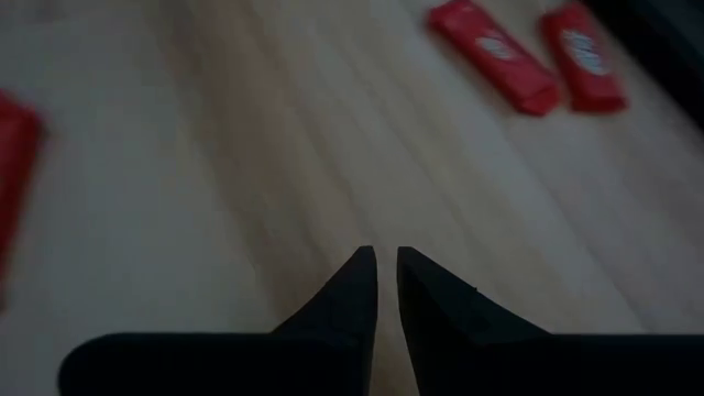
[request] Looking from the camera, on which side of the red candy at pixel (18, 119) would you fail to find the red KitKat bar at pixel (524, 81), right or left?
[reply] Left
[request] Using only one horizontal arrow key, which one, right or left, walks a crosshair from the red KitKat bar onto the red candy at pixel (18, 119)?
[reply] Left
